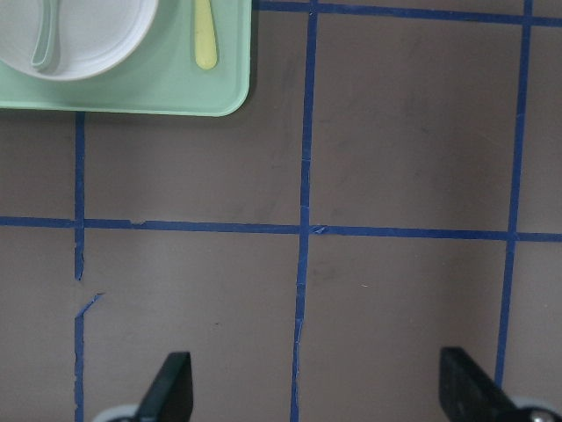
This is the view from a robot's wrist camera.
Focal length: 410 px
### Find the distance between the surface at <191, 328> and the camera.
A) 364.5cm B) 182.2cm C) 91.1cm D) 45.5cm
D

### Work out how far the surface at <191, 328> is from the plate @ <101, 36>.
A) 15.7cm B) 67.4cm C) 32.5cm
C

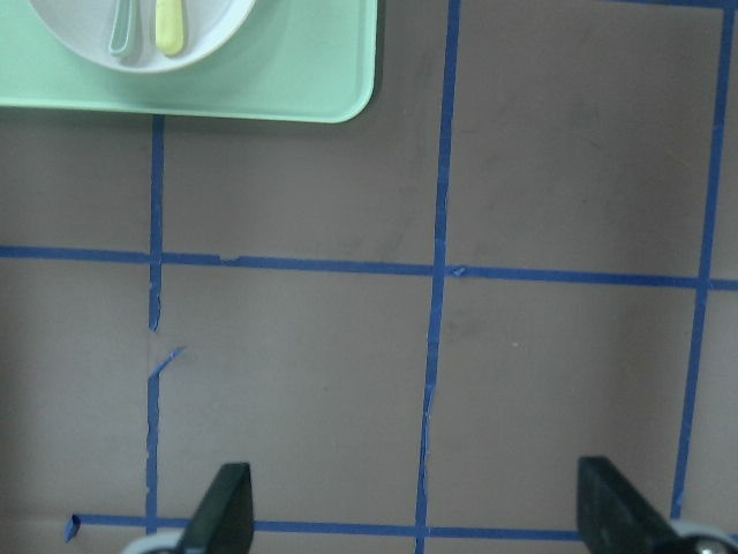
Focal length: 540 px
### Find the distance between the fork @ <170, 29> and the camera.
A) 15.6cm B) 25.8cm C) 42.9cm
C

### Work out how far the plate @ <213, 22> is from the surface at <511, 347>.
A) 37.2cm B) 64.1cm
A

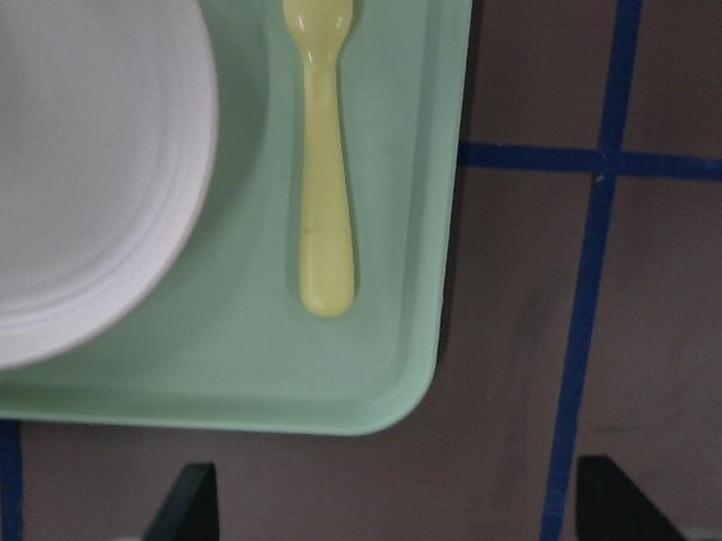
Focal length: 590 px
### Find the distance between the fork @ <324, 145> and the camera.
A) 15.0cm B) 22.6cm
B

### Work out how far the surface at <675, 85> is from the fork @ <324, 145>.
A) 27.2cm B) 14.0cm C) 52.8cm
B

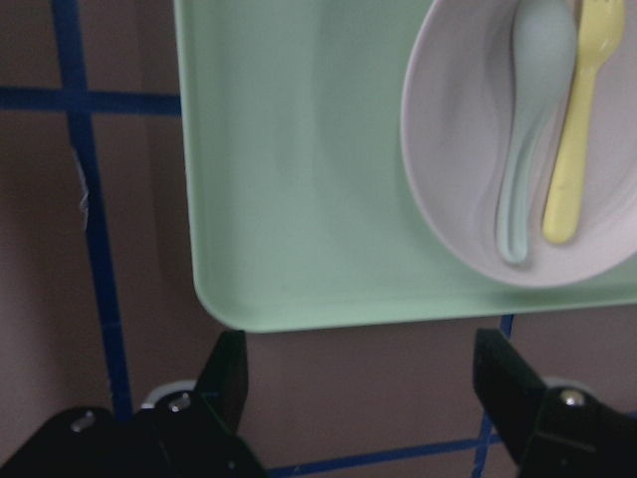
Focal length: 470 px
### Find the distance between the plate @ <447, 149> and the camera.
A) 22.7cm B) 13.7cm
A

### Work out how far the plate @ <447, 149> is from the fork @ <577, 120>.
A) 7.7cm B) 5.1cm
A

